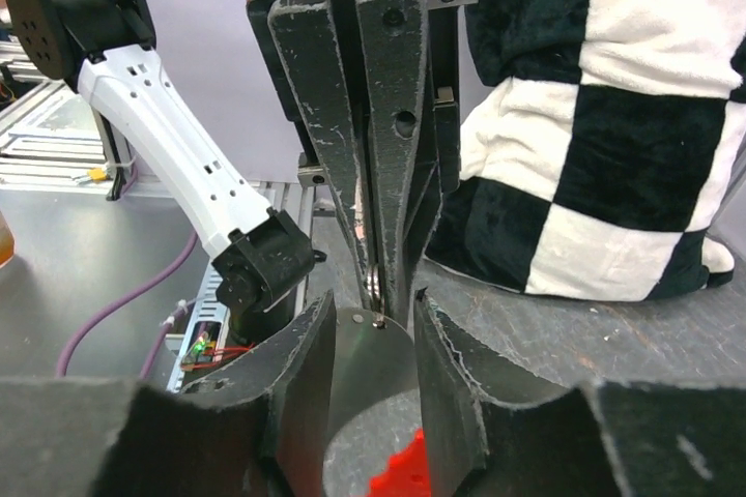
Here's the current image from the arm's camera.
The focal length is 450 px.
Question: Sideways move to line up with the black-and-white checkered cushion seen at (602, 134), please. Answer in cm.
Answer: Around 24.4 cm right.

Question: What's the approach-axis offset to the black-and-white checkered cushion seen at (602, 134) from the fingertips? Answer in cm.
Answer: Roughly 32.1 cm.

